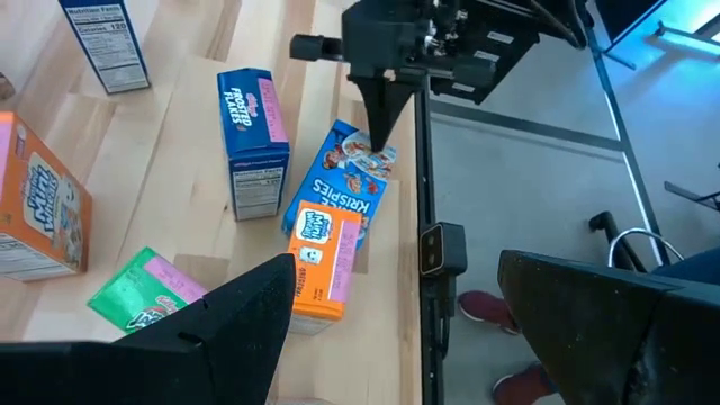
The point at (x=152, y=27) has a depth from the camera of 41.0 cm.
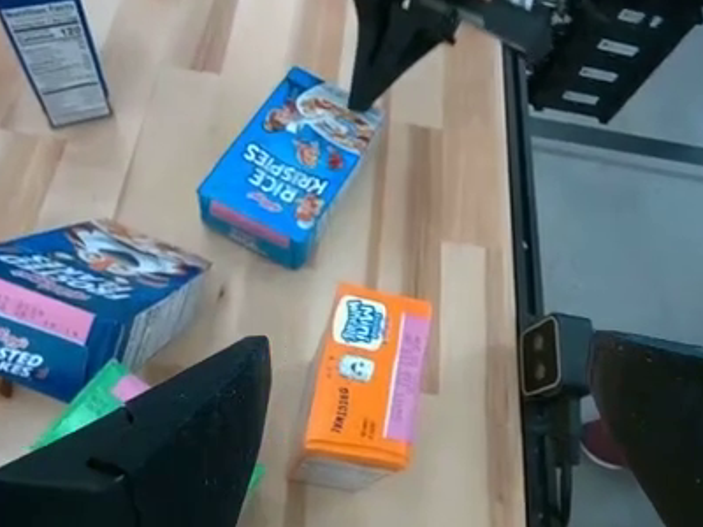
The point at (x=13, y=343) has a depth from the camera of 22.7 cm.
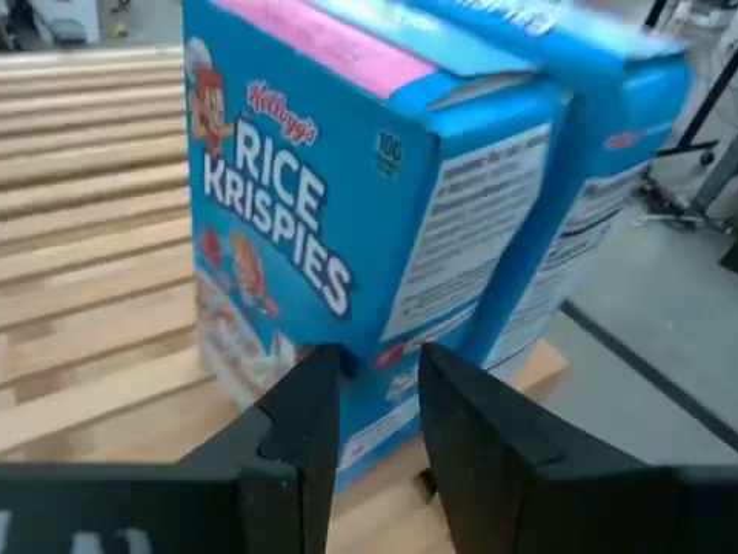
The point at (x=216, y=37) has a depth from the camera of 10.3 cm.
